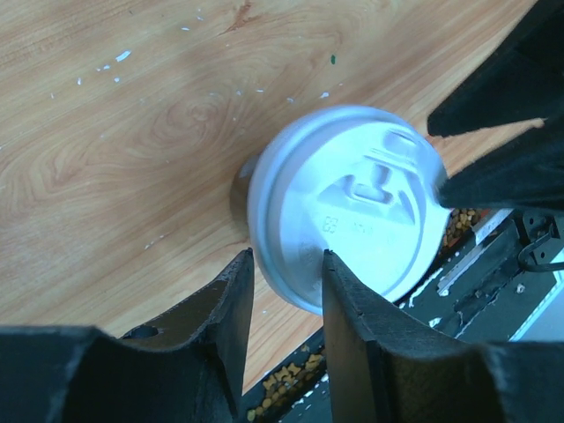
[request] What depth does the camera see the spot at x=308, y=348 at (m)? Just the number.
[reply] 0.289
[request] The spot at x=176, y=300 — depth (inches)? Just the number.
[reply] 9.0
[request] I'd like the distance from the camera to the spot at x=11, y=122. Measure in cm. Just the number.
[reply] 18.8
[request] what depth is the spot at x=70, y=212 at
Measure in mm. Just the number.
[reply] 201
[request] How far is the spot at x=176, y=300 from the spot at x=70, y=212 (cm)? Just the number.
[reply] 7.6
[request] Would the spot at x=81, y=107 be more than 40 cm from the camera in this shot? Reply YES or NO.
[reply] NO
